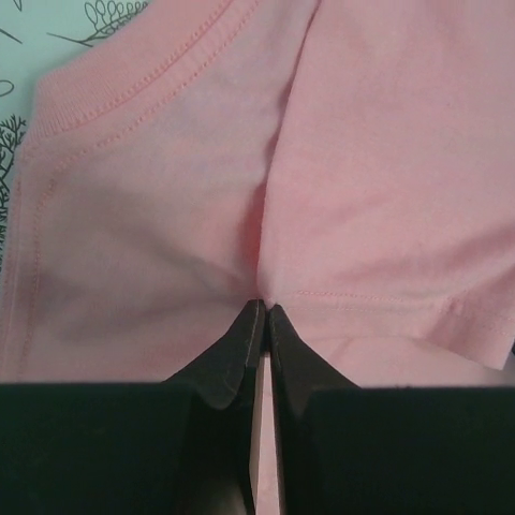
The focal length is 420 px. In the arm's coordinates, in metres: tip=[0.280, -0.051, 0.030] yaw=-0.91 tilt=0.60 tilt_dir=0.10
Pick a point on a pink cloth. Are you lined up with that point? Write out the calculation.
Pink cloth: at (390, 168)
Where the gripper would land if lowered vertically: (254, 298)
Gap right in the image ≈ 0.053 m
Gap up in the image ≈ 0.046 m
Image right, in the arm's axes = (cos(yaw), sin(yaw)) = (cos(-0.91), sin(-0.91)) = (0.614, -0.790)
Image up, in the arm's axes = (-sin(yaw), cos(yaw)) = (0.790, 0.614)
Move = gap right * image right + gap up * image up = 0.053 * (0.614, -0.790) + 0.046 * (0.790, 0.614) = (0.069, -0.014) m
Target = tip + move = (0.280, -0.051) + (0.069, -0.014) = (0.349, -0.065) m
Distance to move = sqrt(0.069^2 + (-0.014)^2) = 0.070 m
Lined up (within 0.02 m)? 0.070 >= 0.02, so no
